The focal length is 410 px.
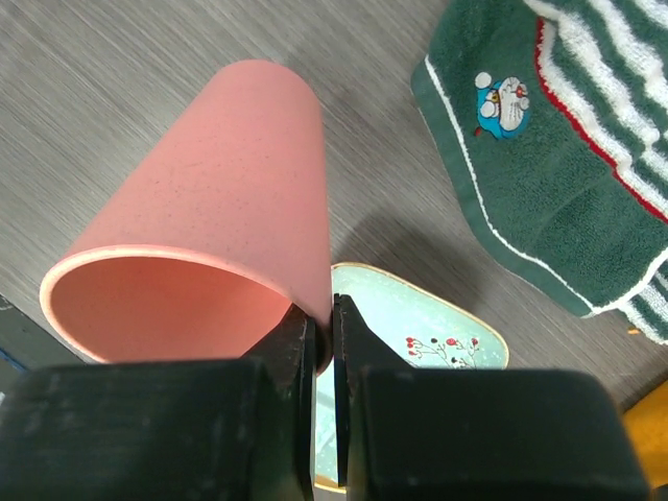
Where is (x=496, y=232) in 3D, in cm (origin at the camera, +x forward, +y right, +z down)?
(25.7, 10.1, -1.1)

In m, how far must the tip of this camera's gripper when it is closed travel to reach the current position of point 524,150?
0.14

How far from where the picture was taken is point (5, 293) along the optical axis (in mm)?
377

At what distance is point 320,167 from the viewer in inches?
6.40

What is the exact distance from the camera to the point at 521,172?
0.732 feet

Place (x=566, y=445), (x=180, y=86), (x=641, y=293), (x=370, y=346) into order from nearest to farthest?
1. (x=566, y=445)
2. (x=370, y=346)
3. (x=641, y=293)
4. (x=180, y=86)

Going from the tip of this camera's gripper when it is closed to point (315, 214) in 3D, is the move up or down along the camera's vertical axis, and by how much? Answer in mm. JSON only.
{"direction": "up", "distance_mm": 30}

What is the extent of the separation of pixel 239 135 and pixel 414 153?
0.17m

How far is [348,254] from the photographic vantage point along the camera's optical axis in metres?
0.31

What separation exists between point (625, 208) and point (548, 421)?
27.3 centimetres

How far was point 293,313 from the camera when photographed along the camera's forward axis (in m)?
0.11

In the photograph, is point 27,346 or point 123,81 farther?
point 27,346

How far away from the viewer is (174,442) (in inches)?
1.22

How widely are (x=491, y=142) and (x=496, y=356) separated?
0.13 m

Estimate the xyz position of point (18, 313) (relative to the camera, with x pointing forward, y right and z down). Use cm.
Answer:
(38.3, -30.1, 6.0)

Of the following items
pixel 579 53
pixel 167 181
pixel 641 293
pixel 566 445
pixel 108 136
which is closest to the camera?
pixel 566 445

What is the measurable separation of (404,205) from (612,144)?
126 millimetres

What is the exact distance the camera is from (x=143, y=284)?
0.475 ft

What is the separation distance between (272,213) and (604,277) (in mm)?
239

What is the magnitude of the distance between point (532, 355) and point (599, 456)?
321mm

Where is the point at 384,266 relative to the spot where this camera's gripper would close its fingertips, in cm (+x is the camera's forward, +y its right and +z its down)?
(15.8, 4.0, -0.5)

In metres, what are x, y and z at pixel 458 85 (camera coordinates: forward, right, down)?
(0.239, 0.072, -0.097)

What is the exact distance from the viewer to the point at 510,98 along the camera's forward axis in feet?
0.71

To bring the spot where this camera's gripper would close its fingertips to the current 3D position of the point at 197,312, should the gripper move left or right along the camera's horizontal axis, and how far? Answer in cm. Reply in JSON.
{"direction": "left", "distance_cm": 5.0}

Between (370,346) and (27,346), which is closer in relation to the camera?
(370,346)

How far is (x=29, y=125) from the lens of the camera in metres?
0.31

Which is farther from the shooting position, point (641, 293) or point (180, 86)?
point (180, 86)
